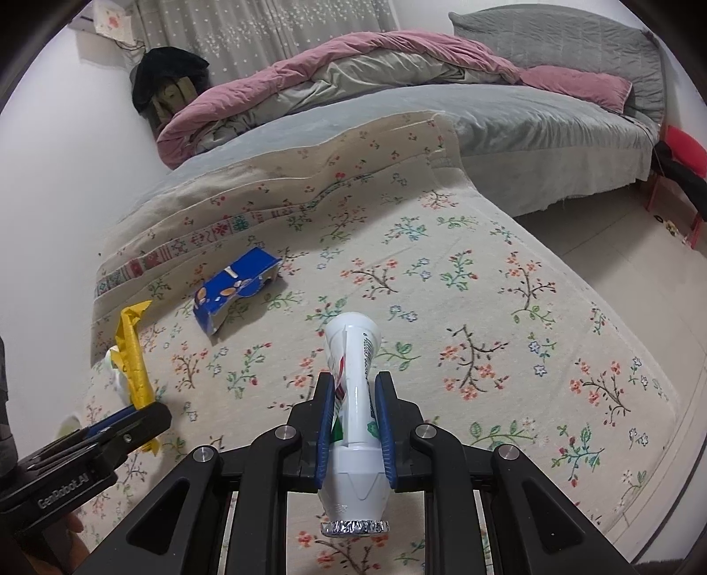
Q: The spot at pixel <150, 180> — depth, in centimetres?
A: 142.6 cm
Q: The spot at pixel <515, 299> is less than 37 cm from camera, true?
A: yep
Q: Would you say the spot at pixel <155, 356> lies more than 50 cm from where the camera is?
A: nope
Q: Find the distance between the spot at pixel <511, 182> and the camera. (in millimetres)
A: 382 mm
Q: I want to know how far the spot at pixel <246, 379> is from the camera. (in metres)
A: 0.206 m
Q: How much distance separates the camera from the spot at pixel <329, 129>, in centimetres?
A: 34.7 cm
